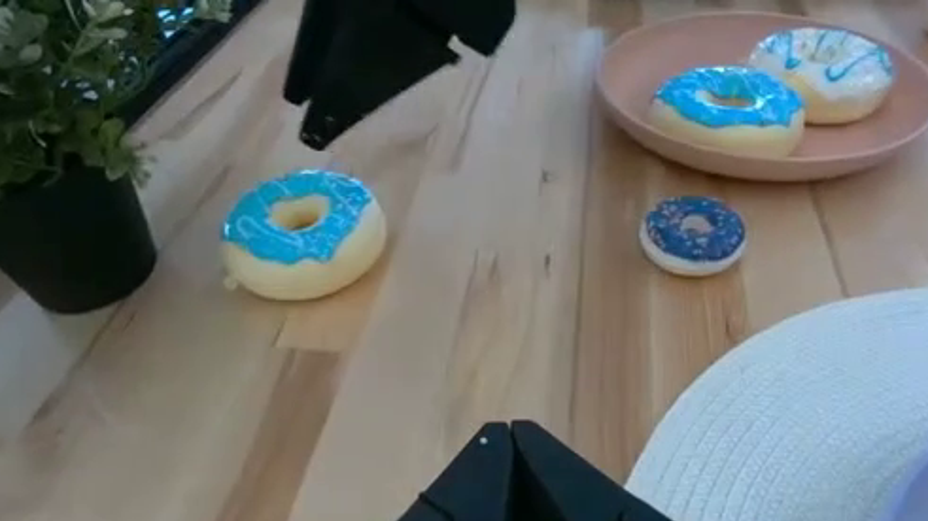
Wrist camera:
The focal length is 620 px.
(1) To be centred horizontally in the shot, must the larger blue donut at pixel column 284, row 246 move to the right or to the left?
Solution: right
(2) Is the tiny blue-iced donut at pixel column 690, row 235 sitting left or right of the larger blue donut at pixel column 284, row 246 in the photo?
Solution: right
(3) Is the tiny blue-iced donut at pixel column 690, row 235 too wide to be grasped by fingers that can open only to 20 mm? Yes or no?
Solution: Yes.
